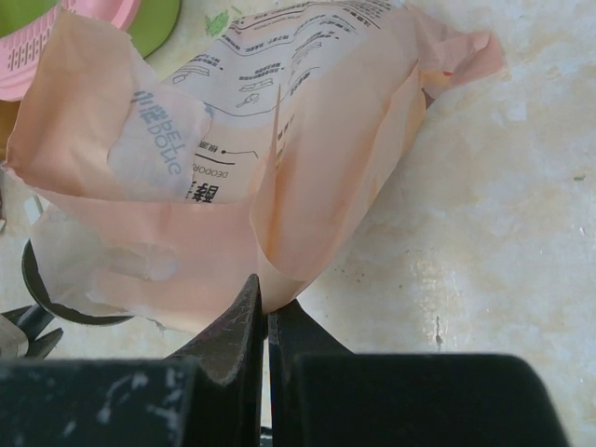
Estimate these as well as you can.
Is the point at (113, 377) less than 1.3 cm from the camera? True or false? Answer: false
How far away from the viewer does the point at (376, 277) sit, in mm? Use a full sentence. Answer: The distance from the camera to the point at (376, 277) is 332 mm.
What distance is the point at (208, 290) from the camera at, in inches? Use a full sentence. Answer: Along the camera's viewing axis, the point at (208, 290) is 6 in out.
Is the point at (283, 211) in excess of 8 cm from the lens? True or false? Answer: true
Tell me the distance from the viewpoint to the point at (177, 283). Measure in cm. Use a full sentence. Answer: The camera is separated from the point at (177, 283) by 16 cm.
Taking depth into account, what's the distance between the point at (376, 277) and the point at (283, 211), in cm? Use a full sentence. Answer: The 3D distance between the point at (376, 277) and the point at (283, 211) comes to 21 cm.
